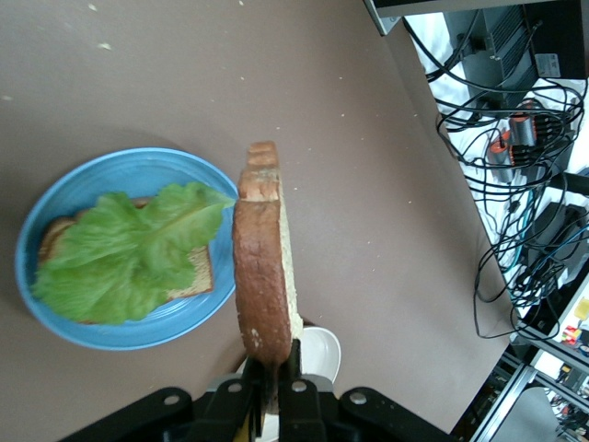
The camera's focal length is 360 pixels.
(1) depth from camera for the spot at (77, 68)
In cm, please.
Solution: 26.5 cm.
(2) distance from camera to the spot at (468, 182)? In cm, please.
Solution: 66.9 cm.
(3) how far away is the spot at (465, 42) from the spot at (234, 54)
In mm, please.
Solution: 345 mm.
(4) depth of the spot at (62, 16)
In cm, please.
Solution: 25.0 cm.
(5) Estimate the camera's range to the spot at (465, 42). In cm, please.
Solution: 48.9 cm.
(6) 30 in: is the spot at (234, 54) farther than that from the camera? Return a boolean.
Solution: False
